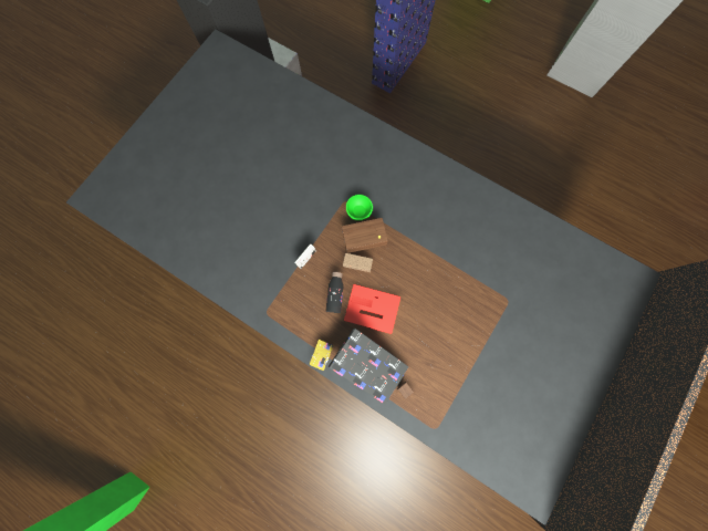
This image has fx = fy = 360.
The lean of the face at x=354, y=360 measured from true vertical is 65°.
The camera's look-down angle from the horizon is 77°.
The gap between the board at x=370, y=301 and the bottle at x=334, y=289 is 1.5 cm.
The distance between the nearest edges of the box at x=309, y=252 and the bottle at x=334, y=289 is 8.8 cm.
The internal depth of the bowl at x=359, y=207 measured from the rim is 3.0 cm.
